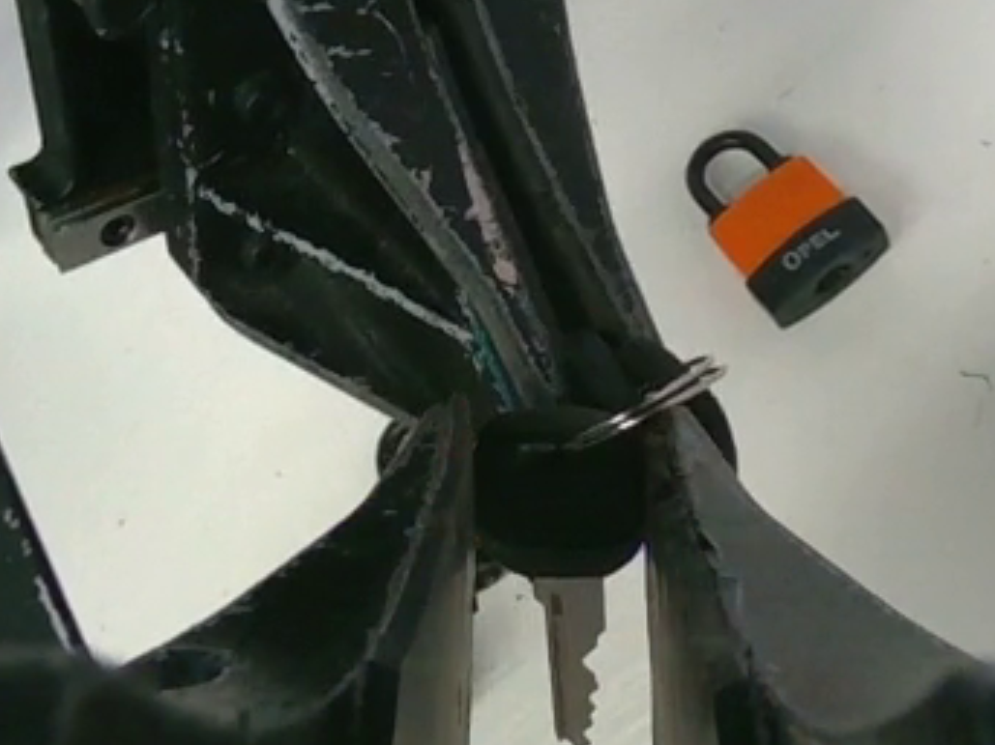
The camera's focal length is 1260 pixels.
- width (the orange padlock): 4.1 centimeters
